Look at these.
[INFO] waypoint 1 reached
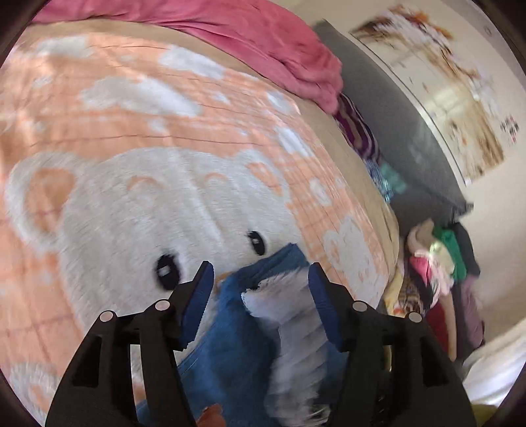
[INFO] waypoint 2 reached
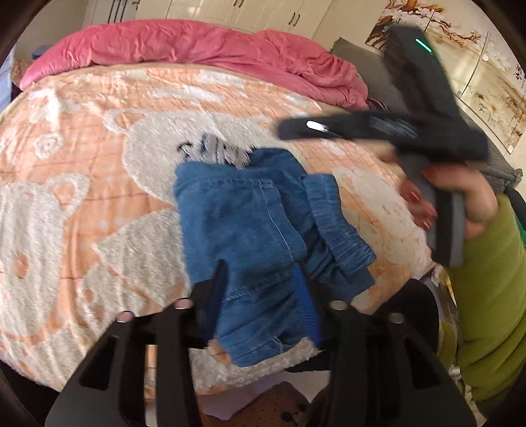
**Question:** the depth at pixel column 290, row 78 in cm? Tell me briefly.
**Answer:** Estimated at 70.9 cm.

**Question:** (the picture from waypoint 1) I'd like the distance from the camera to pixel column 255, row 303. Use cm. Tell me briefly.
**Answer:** 16.5 cm or so.

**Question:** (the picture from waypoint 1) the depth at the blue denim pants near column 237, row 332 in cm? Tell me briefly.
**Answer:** The depth is 14.8 cm.

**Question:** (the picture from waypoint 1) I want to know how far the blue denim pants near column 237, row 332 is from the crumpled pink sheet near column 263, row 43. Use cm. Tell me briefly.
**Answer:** Roughly 79.0 cm in a straight line.

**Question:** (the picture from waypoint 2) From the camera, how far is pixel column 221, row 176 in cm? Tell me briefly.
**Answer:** Roughly 17.3 cm from the viewpoint.

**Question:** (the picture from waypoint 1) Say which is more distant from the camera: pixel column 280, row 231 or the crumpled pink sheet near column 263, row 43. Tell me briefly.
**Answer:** The crumpled pink sheet near column 263, row 43 sits farther back.

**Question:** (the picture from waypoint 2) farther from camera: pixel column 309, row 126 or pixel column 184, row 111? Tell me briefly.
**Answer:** Pixel column 184, row 111 is the more distant one.

